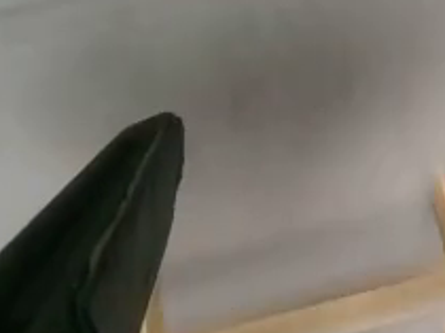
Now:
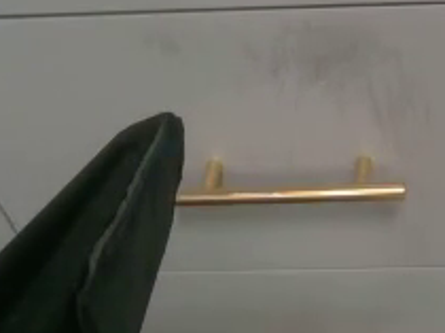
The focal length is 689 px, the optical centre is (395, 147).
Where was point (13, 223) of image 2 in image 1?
out of view
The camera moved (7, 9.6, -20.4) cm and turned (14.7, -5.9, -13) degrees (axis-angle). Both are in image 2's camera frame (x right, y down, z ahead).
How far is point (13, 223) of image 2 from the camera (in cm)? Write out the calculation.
Same point in image 1: out of view, so can't triangulate
Depth by eye ≈ 45.3 cm
